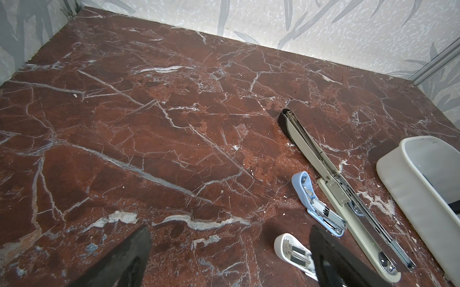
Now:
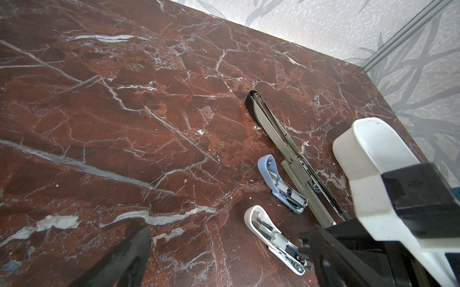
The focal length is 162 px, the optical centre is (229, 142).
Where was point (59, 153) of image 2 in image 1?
[125, 161]
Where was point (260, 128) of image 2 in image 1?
[293, 145]
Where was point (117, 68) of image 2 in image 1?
[168, 93]
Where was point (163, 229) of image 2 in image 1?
[202, 234]
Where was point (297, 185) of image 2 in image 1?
[335, 205]
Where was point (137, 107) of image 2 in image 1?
[183, 125]
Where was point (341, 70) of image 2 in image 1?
[383, 85]
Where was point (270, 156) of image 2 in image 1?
[305, 173]
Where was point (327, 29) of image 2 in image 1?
[365, 44]
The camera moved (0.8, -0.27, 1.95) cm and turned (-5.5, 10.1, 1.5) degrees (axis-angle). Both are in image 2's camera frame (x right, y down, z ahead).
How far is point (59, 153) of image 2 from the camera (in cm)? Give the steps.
In image 1: (125, 161)
Lens distortion: small
With the camera's turn undone = (125, 161) rotated by (5.5, -10.1, -1.5) degrees = (81, 150)
Shift in x = 81 - 59 = 22 px
Pixels from centre = 81 - 229 = -148 px
Depth = (focal length * move right - pixels from centre * move ahead) / shift = (162 * 0.8 - (-148) * 1.95) / 22 = (129.6 - (-288.6)) / 22 = 418.2 / 22 = 19.0 cm
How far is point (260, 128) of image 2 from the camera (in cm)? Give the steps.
In image 1: (293, 145)
Lens distortion: small
With the camera's turn undone = (293, 145) rotated by (5.5, -10.1, -1.5) degrees = (262, 128)
Shift in x = 262 - 260 = 2 px, too small to triangulate
Depth ≈ 31.5 cm
